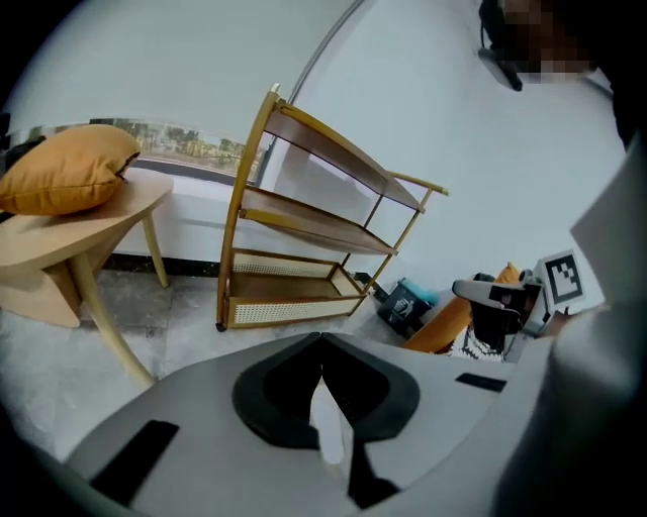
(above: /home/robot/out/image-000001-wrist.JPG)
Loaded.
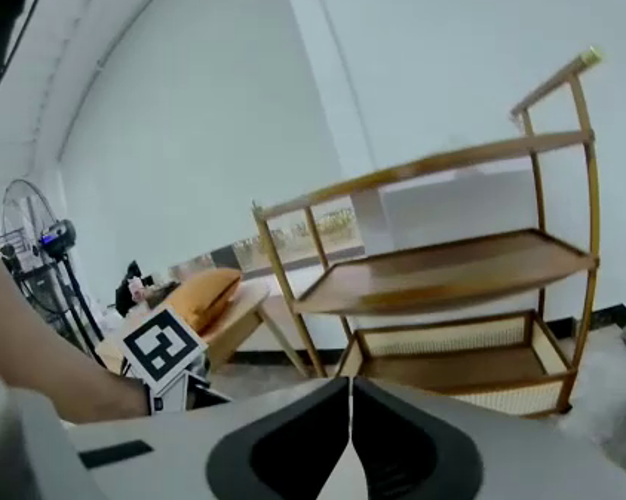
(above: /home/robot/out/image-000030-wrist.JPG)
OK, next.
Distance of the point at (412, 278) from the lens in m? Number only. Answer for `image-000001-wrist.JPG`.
0.953
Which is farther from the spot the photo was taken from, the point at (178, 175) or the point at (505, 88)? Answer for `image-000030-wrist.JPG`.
point at (178, 175)
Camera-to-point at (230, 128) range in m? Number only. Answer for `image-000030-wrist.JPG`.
0.952
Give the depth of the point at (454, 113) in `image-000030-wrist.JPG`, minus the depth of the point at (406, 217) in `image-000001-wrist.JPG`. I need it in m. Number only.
-0.442
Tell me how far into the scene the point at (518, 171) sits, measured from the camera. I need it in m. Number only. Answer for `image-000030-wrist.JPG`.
0.426
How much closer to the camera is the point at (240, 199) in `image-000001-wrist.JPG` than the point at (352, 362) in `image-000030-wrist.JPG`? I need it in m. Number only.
0.369
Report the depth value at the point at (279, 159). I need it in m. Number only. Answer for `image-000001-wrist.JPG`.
0.476
